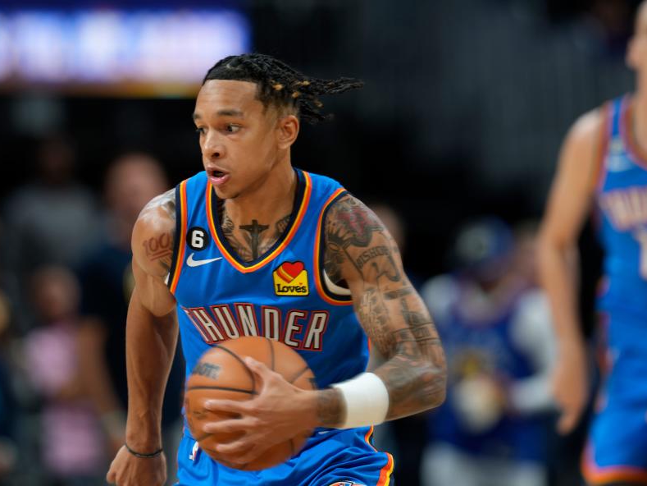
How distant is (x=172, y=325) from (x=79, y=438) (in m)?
9.66

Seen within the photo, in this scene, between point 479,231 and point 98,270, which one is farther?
point 479,231

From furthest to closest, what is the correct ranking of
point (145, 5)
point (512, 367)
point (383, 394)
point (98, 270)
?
point (145, 5)
point (512, 367)
point (98, 270)
point (383, 394)

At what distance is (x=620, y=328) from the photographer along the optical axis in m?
12.7

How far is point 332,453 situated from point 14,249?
13325 mm

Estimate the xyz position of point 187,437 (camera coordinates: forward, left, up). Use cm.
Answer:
(925, 47, -68)

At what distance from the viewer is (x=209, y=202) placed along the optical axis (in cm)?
916

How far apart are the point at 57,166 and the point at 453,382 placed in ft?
12.6

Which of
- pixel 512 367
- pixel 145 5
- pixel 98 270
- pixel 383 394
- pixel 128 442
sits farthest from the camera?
pixel 145 5

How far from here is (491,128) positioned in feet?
83.7

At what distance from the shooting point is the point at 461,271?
2042 cm

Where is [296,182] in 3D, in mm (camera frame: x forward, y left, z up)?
(9149, 93, 207)

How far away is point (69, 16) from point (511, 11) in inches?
209

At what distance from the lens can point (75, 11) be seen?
23058 mm

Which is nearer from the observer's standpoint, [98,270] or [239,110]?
[239,110]

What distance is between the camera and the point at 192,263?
29.5 ft

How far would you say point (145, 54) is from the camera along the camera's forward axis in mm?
23055

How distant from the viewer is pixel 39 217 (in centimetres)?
2150

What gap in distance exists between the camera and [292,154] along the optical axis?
23.4 m

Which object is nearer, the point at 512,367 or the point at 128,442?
the point at 128,442

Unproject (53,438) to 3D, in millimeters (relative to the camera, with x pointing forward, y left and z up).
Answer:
(19401, 1961, -1422)

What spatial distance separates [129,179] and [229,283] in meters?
6.49

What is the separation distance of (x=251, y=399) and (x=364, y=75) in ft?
54.6
